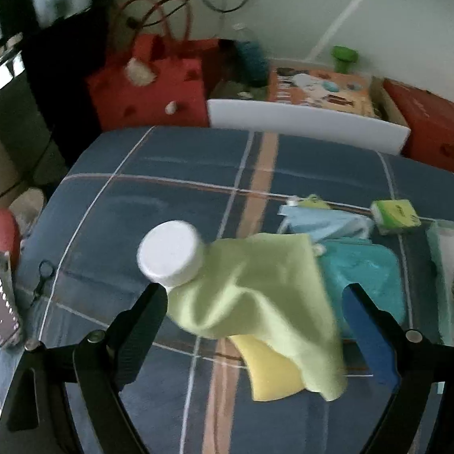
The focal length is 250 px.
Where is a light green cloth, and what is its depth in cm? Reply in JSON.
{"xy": [266, 297], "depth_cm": 15.9}
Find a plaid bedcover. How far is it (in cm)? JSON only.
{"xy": [174, 185], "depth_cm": 33.6}
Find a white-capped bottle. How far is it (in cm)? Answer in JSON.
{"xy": [170, 251], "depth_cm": 17.2}
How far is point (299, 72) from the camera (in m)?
0.504
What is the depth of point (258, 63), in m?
0.570
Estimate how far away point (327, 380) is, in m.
0.137
